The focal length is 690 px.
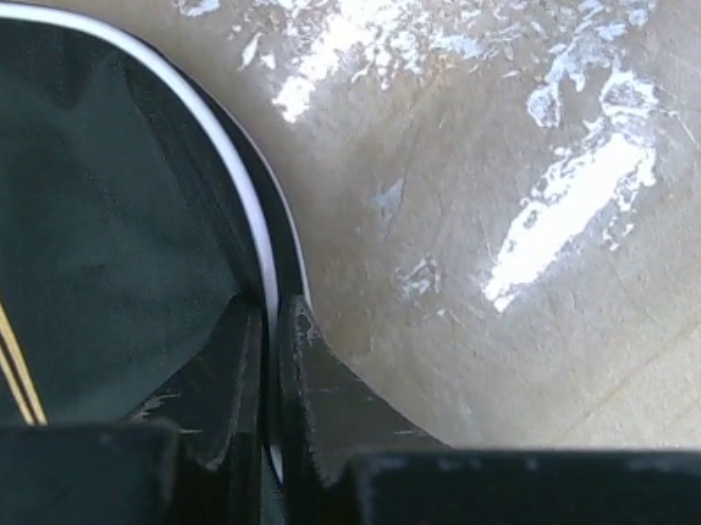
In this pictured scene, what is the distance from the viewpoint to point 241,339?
4.47 inches

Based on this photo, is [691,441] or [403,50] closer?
[691,441]

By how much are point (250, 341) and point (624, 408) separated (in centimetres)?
11.8

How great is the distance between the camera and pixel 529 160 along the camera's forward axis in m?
0.17

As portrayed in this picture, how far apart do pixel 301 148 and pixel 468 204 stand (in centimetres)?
4.5

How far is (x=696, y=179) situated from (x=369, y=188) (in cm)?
7.8

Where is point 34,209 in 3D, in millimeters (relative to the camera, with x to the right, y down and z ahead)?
(-79, -13, 165)

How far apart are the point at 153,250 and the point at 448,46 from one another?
8.7cm

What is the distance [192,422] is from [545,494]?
55 mm

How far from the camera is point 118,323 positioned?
0.17 m

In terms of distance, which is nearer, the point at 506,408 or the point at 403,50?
the point at 403,50

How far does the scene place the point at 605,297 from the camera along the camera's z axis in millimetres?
182

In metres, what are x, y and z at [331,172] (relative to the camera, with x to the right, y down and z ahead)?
(-0.005, -0.023, 0.178)

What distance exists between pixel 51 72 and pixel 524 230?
123 millimetres

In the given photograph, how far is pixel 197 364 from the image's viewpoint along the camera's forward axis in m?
0.10

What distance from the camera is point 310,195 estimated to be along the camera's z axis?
179 millimetres

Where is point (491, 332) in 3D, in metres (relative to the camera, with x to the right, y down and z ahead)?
(0.036, 0.018, 0.186)

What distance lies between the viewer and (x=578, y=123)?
172 mm

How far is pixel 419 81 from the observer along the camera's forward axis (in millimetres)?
171

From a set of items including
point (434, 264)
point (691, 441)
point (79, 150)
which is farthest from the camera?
point (434, 264)

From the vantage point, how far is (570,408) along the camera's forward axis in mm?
190

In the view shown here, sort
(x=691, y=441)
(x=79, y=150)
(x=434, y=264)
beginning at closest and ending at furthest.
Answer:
1. (x=691, y=441)
2. (x=79, y=150)
3. (x=434, y=264)

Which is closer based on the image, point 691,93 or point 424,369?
point 691,93
